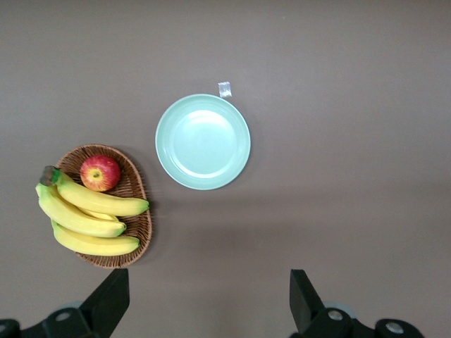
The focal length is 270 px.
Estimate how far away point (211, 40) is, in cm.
56.2
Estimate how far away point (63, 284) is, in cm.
66.2
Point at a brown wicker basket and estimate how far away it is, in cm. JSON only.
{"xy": [129, 186], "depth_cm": 60.0}
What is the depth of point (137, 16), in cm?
56.5
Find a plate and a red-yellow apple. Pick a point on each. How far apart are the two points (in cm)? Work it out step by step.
Plate: at (202, 136), depth ≈ 58.4 cm
Red-yellow apple: at (99, 172), depth ≈ 54.6 cm
Gap in the image plane ≈ 21.7 cm
Depth gap = 58.4 - 54.6 = 3.8 cm
Total distance = sqrt(gap in the image plane^2 + depth gap^2) = sqrt(21.7^2 + 3.8^2) = 22.0 cm
